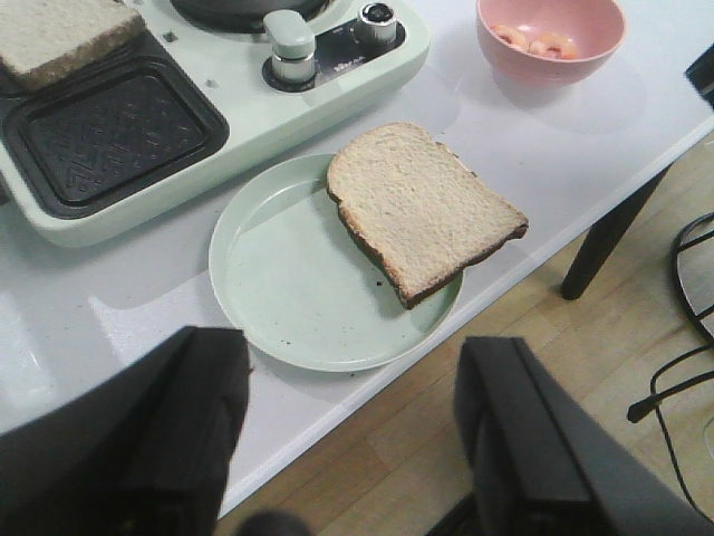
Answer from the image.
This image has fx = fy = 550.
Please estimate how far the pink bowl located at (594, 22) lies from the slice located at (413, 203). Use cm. 28.3 cm
